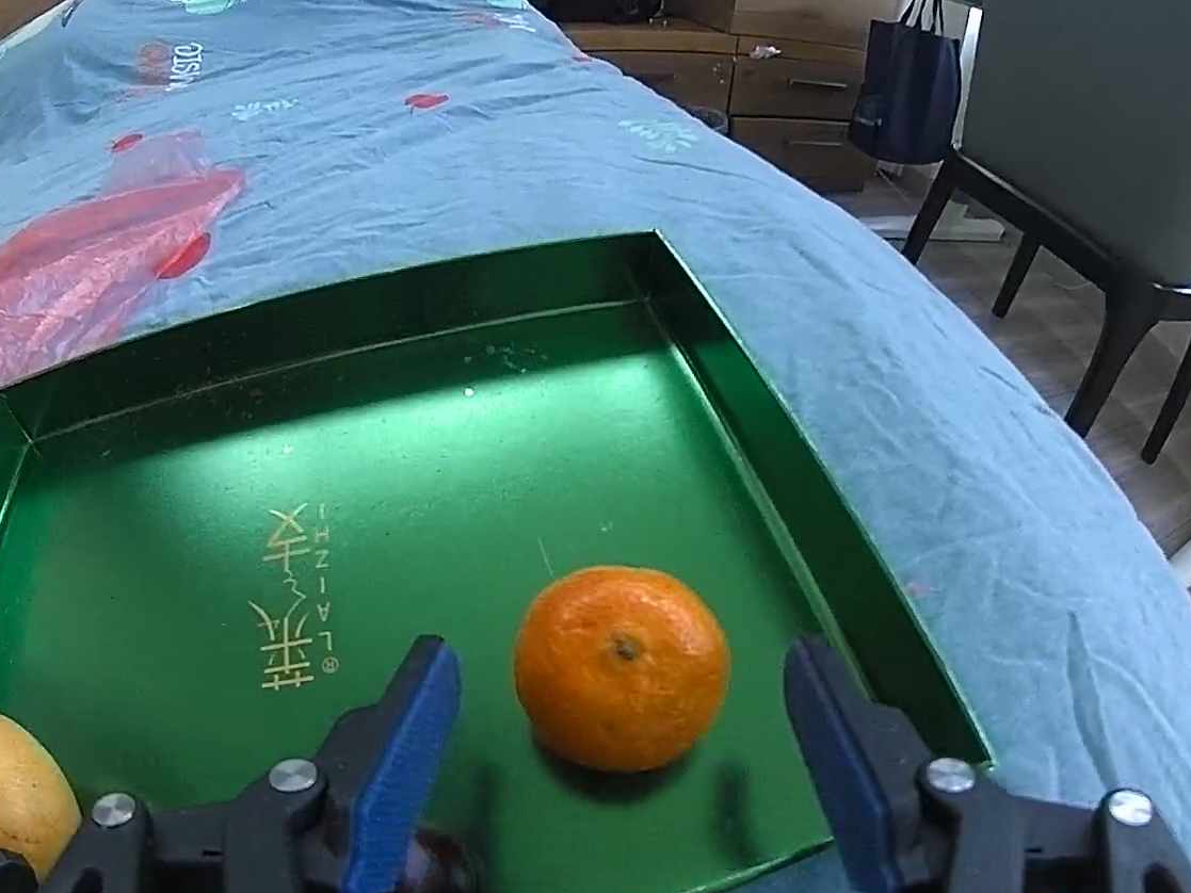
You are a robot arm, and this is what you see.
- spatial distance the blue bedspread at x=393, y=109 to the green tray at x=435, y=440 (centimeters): 44.8
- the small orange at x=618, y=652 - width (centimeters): 4.5
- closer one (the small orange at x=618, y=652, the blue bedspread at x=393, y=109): small orange
